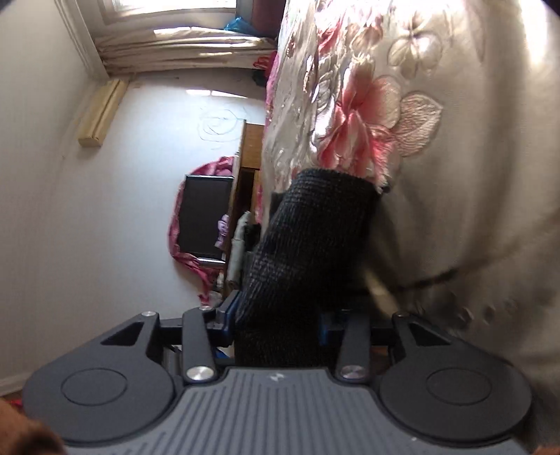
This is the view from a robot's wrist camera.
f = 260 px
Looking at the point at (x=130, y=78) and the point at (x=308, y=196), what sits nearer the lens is the point at (x=308, y=196).
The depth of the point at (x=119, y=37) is 1.72m.
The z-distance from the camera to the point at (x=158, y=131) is 2.16m.
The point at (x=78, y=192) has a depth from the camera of 1.93m.
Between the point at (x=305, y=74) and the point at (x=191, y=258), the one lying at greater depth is the point at (x=191, y=258).
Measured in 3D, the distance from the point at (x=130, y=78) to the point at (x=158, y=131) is 0.94m.
